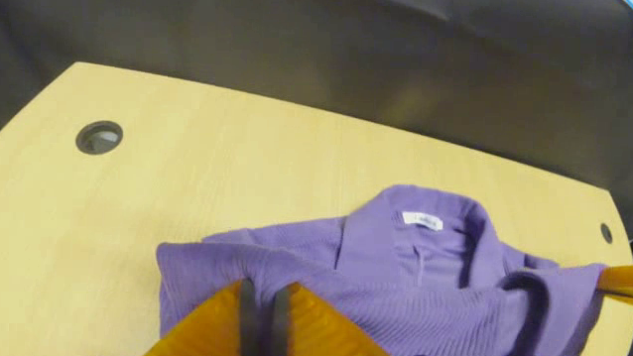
Q: From the camera, how far is the spot at pixel (351, 181) (cm)? Round it.
A: 37 cm
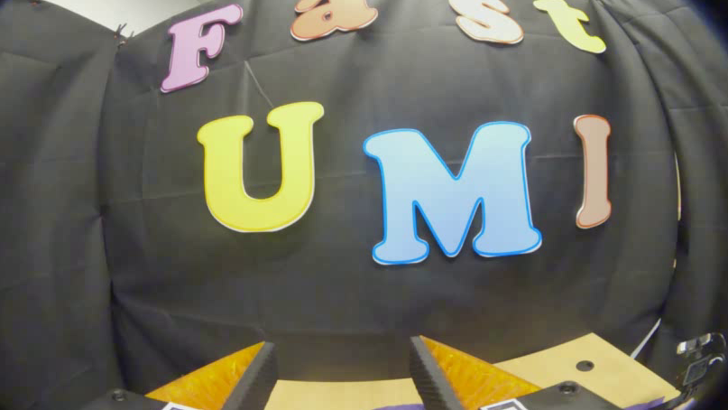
Q: From the camera, how far is the spot at pixel (510, 184) (cm)? Round it.
A: 62 cm
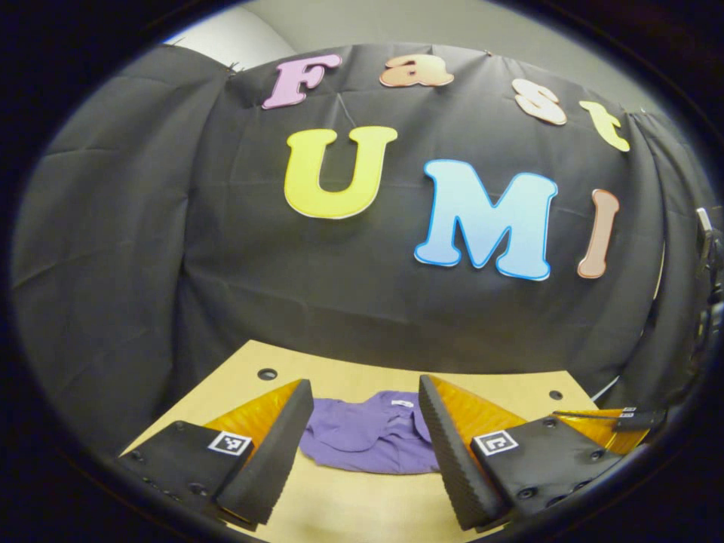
Q: From the camera, how far is the spot at pixel (243, 378) (cm)? Round it.
A: 55 cm
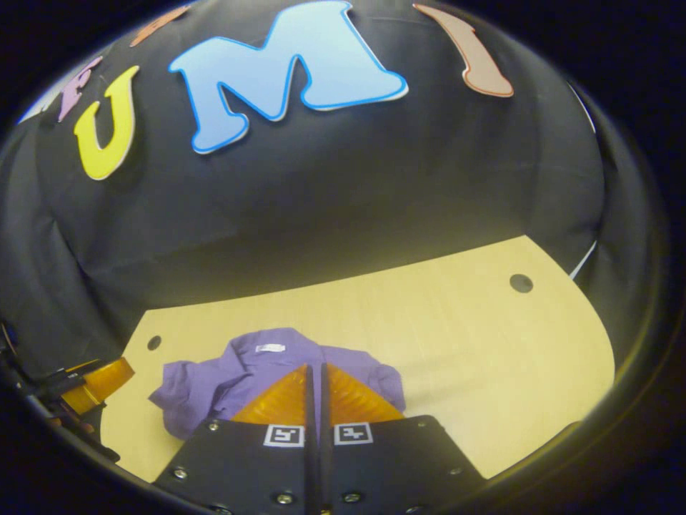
Q: From the camera, how far is the spot at pixel (291, 316) (cm)? Round it.
A: 42 cm
